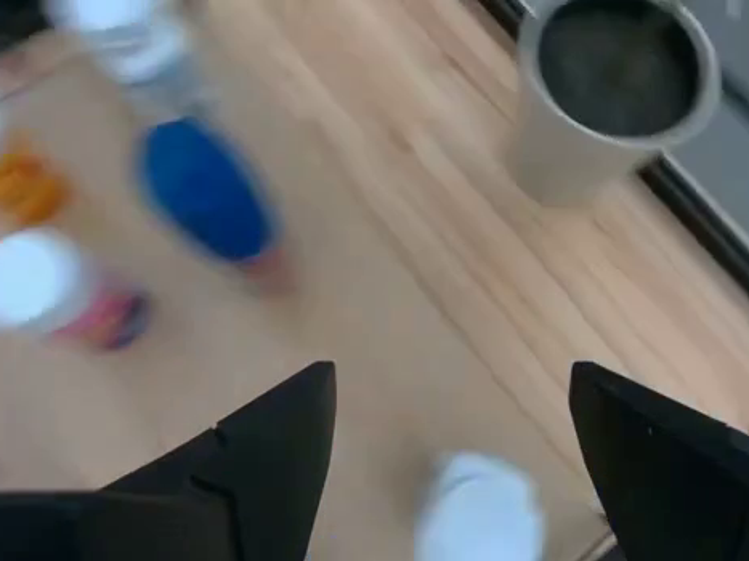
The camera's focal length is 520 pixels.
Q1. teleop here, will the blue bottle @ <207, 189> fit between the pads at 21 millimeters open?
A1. nope

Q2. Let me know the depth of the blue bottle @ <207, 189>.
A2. 20.3 centimeters

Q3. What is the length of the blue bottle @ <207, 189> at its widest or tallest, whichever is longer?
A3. 6.5 centimeters

